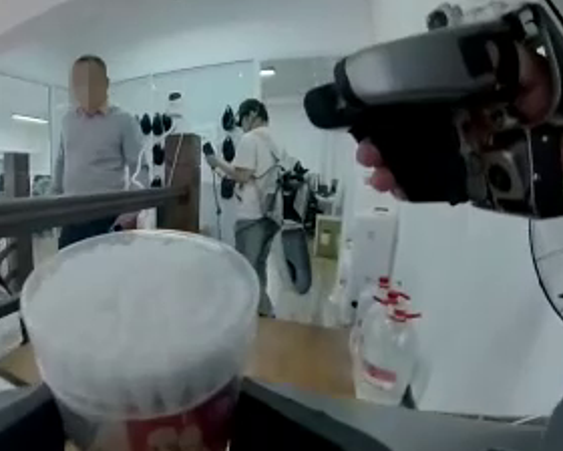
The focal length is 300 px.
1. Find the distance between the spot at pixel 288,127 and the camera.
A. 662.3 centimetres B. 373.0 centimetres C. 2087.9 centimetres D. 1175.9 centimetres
A.
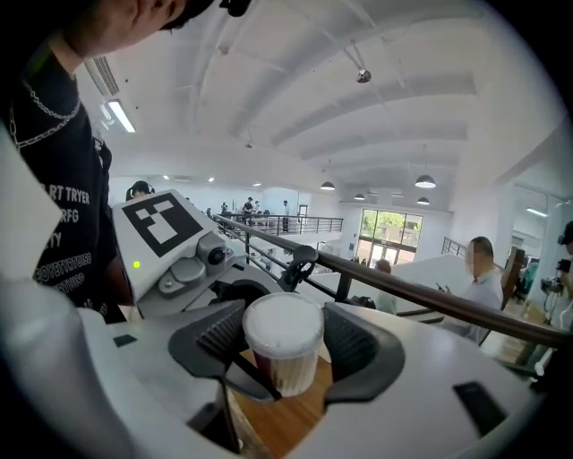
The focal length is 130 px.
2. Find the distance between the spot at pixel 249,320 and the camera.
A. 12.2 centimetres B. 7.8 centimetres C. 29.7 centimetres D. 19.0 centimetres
B.
